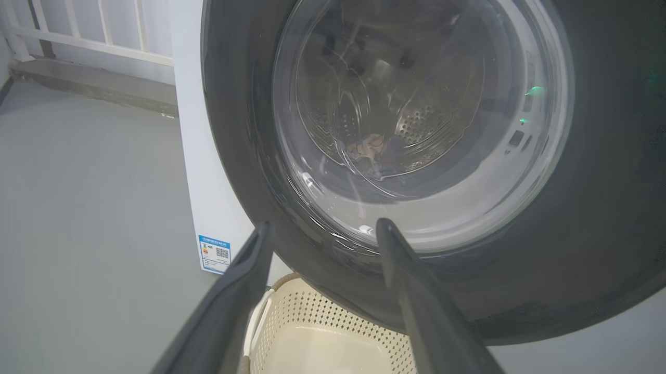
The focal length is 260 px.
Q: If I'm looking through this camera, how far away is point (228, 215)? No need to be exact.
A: Roughly 45cm
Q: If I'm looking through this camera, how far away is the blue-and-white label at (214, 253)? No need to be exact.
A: Roughly 51cm
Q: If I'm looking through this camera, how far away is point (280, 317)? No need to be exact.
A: Roughly 48cm
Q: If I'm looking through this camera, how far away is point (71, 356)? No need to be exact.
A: Roughly 38cm
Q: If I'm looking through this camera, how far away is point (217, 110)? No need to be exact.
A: Roughly 29cm
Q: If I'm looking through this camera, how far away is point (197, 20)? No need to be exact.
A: Roughly 29cm
